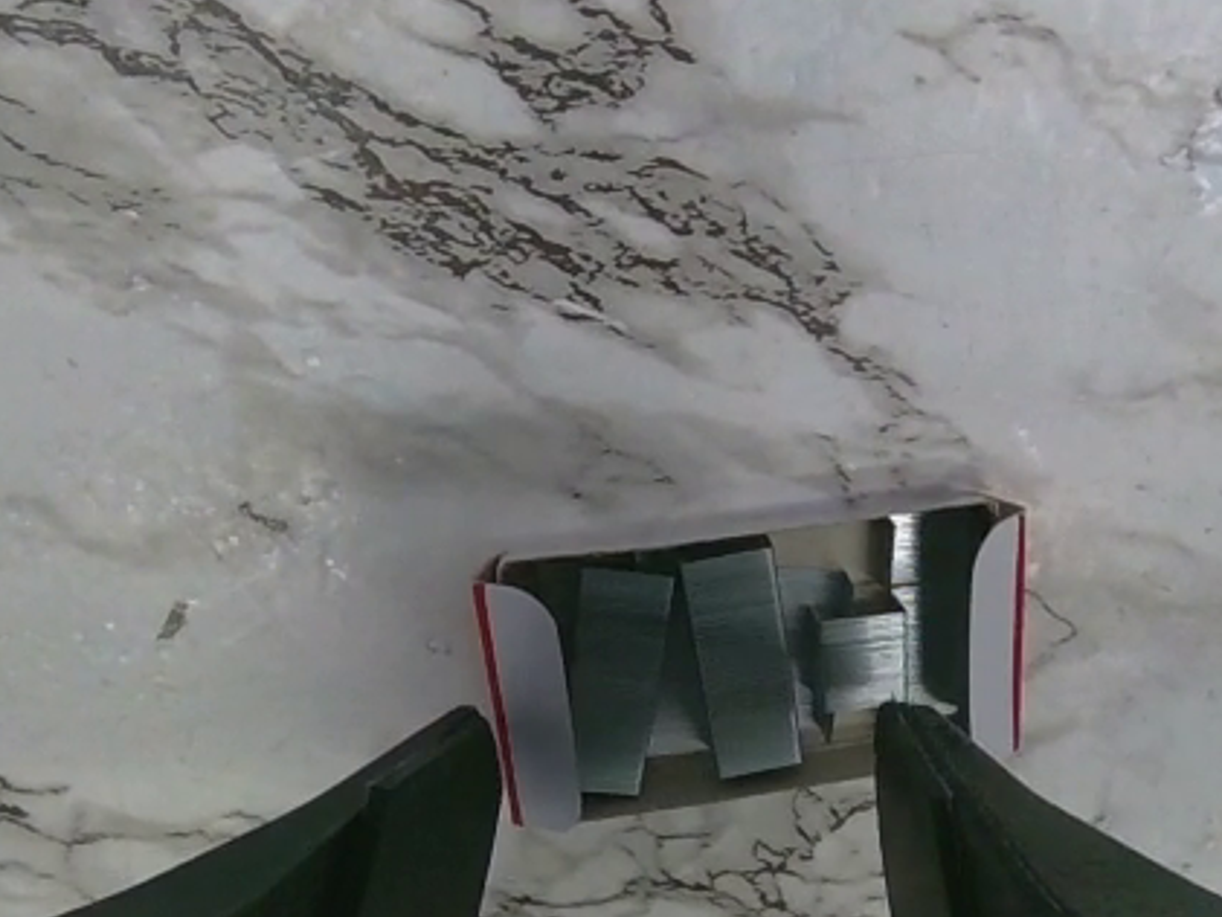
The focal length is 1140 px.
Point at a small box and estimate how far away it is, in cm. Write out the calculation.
Pixel: (938, 558)
Opposite edges: (743, 515), (787, 787)
Apparent size = √((787 - 743)² + (787 - 515)²) = 276 px
True size ≈ 4.1 cm
Depth = focal length · true size / apparent size = 1140 · 4.1 / 276 = 16.9 cm
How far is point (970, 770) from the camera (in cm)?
11.5
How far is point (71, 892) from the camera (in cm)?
16.6
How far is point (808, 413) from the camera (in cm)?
15.3
